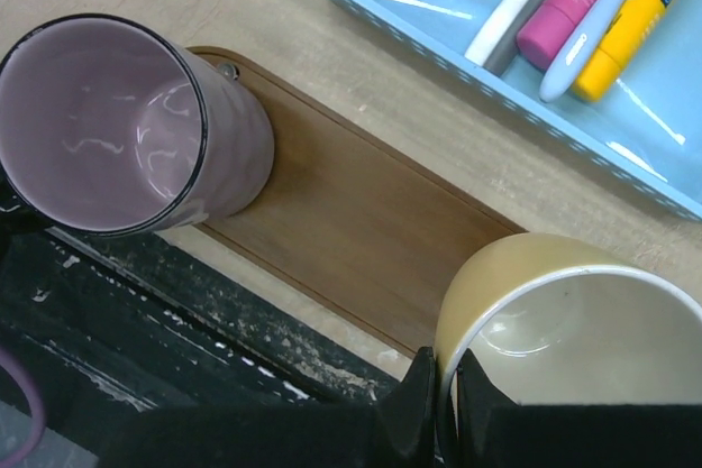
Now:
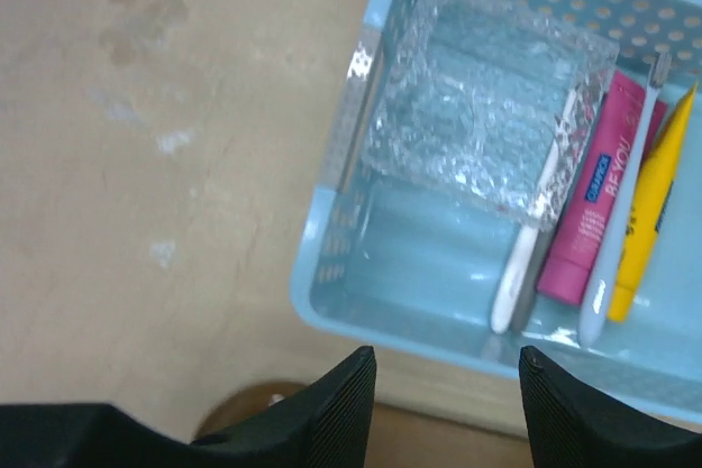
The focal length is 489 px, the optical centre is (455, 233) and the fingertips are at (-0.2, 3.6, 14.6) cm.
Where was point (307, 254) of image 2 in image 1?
out of view
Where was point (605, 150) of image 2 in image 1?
out of view
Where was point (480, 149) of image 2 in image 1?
out of view
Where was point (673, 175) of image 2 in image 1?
out of view
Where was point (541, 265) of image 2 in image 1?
[530, 15]
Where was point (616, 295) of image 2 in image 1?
[596, 60]
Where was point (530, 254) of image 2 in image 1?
[523, 4]
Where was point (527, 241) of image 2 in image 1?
out of view
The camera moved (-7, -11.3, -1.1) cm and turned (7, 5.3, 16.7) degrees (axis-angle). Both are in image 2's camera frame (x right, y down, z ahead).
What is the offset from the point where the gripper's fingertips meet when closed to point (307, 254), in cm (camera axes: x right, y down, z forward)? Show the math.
Same point in image 1: out of view, so can't triangulate
Depth: about 22.7 cm
Right of the camera = (x - centre x) * depth / focal length = (307 - 455) * 22.7 / 489 = -6.9 cm
Down from the camera = (y - centre y) * depth / focal length = (254 - 233) * 22.7 / 489 = 1.0 cm
From the fingertips = (right, down, depth) - fingertips = (-6.9, 1.0, 22.7) - (-0.2, 3.6, 14.6) = (-6.7, -2.6, 8.1) cm
Between the fingers? no
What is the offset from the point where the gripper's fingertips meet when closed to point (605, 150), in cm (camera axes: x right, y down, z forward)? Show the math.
Same point in image 1: out of view, so can't triangulate
Depth: about 30.1 cm
Right of the camera = (x - centre x) * depth / focal length = (605 - 455) * 30.1 / 489 = 9.2 cm
Down from the camera = (y - centre y) * depth / focal length = (150 - 233) * 30.1 / 489 = -5.1 cm
From the fingertips = (right, down, depth) - fingertips = (9.2, -5.1, 30.1) - (-0.2, 3.6, 14.6) = (9.4, -8.7, 15.5) cm
Between the fingers? no
